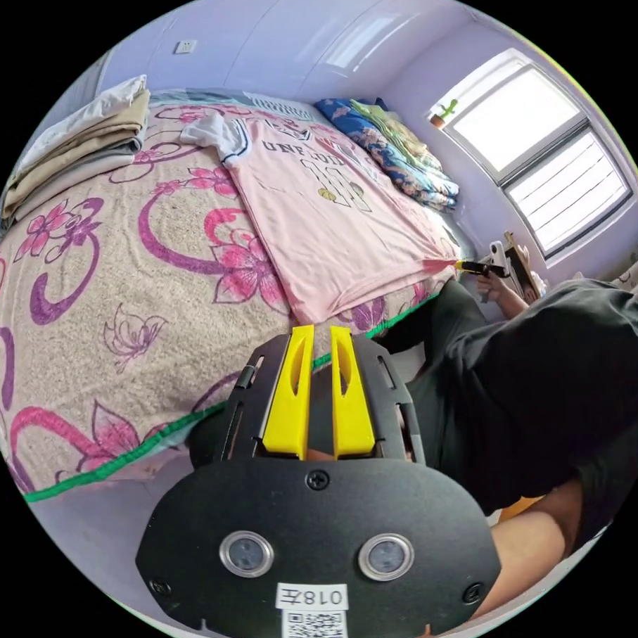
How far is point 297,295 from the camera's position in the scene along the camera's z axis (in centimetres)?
27.5

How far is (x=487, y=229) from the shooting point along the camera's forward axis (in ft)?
3.600

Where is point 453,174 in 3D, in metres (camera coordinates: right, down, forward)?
(1.047, -1.153, 1.094)

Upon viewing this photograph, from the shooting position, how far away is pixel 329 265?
33.7 centimetres

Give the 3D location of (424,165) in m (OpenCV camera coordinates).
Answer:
(0.659, -0.980, 0.925)

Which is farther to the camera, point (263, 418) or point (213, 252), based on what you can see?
point (213, 252)

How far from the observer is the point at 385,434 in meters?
0.061

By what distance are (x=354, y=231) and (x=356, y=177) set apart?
0.392 metres

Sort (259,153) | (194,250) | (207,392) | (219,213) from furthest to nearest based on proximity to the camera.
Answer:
(259,153) → (219,213) → (194,250) → (207,392)

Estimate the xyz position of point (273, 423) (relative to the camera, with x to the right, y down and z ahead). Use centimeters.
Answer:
(-1.7, 3.9, 6.7)

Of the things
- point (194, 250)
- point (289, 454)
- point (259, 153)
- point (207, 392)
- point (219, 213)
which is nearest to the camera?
point (289, 454)

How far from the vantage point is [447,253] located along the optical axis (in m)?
0.801

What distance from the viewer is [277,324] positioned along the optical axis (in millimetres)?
253

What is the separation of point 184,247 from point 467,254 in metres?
1.470

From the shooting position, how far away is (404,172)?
84.6 cm

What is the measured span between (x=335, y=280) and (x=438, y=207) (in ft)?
4.285

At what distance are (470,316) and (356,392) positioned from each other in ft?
2.138

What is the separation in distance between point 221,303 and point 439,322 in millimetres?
657

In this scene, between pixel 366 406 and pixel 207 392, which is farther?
pixel 207 392

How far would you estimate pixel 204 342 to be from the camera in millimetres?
196

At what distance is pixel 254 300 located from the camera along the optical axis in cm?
24.6

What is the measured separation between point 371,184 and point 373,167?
0.366m

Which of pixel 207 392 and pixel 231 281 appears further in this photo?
pixel 231 281
